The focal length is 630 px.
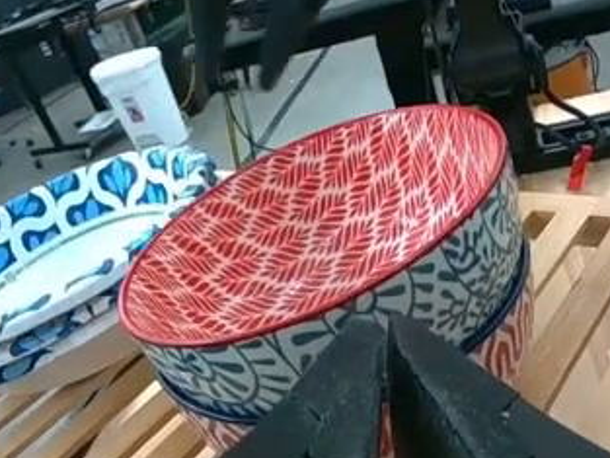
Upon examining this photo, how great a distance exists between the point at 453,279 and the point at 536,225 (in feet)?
0.573

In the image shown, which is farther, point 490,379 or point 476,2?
point 476,2

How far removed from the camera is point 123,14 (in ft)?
14.864

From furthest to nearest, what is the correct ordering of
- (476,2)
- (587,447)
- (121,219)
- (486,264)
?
(476,2) > (121,219) > (486,264) > (587,447)

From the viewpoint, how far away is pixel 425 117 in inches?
8.14

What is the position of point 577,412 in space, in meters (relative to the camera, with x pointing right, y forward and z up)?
(0.087, 0.198, -0.059)

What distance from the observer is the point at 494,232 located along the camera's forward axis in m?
0.153

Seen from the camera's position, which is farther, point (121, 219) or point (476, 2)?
point (476, 2)

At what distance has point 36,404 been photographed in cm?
31.0

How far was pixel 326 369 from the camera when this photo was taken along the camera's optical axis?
3.21 inches

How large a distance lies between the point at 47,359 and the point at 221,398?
0.130 meters

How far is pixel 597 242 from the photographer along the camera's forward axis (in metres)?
0.276

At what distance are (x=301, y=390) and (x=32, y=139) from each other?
17.078 ft

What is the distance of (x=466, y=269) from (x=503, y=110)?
54.1 cm

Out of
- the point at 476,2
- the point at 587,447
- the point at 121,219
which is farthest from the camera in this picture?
the point at 476,2

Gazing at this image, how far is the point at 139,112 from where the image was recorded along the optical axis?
3584 millimetres

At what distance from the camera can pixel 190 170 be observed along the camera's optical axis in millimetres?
372

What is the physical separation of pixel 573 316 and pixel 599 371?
0.072 ft

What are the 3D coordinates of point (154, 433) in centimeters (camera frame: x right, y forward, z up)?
(-6.2, 26.5, -8.6)

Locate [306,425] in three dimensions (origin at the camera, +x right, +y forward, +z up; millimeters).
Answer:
(0, 66, -21)

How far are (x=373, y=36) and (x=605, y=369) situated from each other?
0.926 meters

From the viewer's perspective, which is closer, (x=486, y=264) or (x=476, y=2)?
(x=486, y=264)

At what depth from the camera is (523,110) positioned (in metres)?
0.650
